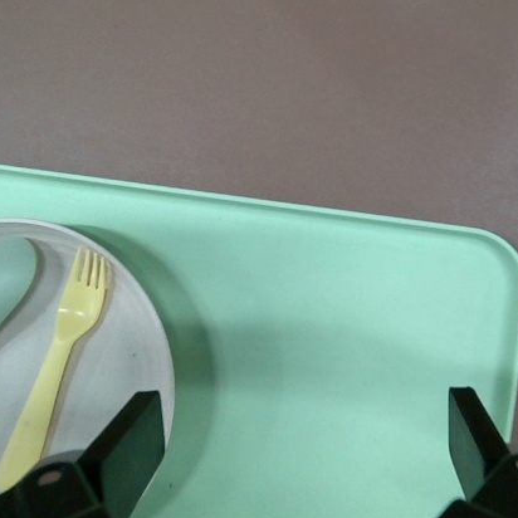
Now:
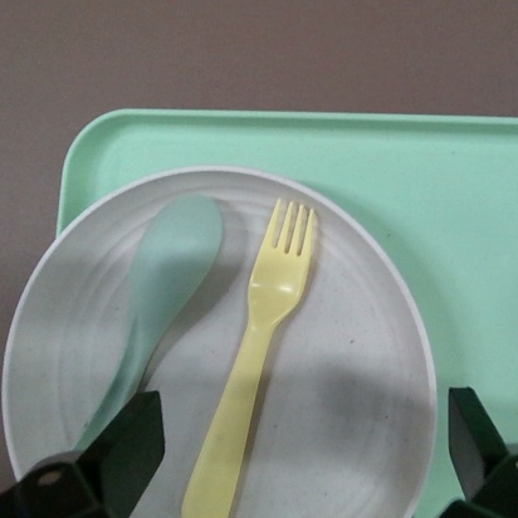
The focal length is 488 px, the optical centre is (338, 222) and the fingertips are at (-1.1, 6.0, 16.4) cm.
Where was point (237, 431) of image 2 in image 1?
[41, 417]
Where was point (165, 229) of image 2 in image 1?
out of view
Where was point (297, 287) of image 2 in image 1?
[94, 312]
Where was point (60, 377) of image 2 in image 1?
out of view
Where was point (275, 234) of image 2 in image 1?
[79, 271]
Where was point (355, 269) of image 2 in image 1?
[137, 303]
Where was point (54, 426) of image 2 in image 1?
out of view
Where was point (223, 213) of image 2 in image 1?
[41, 251]
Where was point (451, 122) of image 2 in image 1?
[219, 199]
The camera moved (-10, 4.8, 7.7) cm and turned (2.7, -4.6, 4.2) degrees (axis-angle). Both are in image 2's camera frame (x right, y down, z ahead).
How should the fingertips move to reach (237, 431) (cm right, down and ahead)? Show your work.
Match in image 1: (41, 417)
Lens distortion: small
With the camera's turn undone = (41, 417) rotated by (-2.7, 4.6, -4.2) degrees = (102, 455)
Disparity in x = 102 − 237 = -135 px
Pixels from centre = 102 − 338 = -236 px
Depth = (focal length × move right − pixels from centre × move ahead) / disparity = (488 × (-10) − (-236) × 7.7) / (-135) = (-4880 − (-1817.2)) / (-135) = -3062.8 / (-135) = 22.7 cm
Right of the camera = (x − centre x) × depth / focal length = (237 − 338) × 22.7 / 488 = -4.7 cm
Down from the camera = (y − centre y) × depth / focal length = (431 − 222) × 22.7 / 488 = 9.7 cm
From the fingertips = (right, down, depth) − fingertips = (-4.7, 9.7, 22.7) − (-1.1, 6.0, 16.4) = (-3.6, 3.7, 6.3) cm
Would the fingertips close on that exact spot? no
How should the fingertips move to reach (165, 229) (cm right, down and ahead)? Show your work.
Match in image 1: out of view, so can't triangulate
Depth by eye ≈ 21.7 cm
Right of the camera = (x − centre x) × depth / focal length = (165 − 338) × 21.7 / 488 = -7.7 cm
Down from the camera = (y − centre y) × depth / focal length = (229 − 222) × 21.7 / 488 = 0.3 cm
From the fingertips = (right, down, depth) − fingertips = (-7.7, 0.3, 21.7) − (-1.1, 6.0, 16.4) = (-6.6, -5.7, 5.3) cm
Would the fingertips close on that exact spot? no
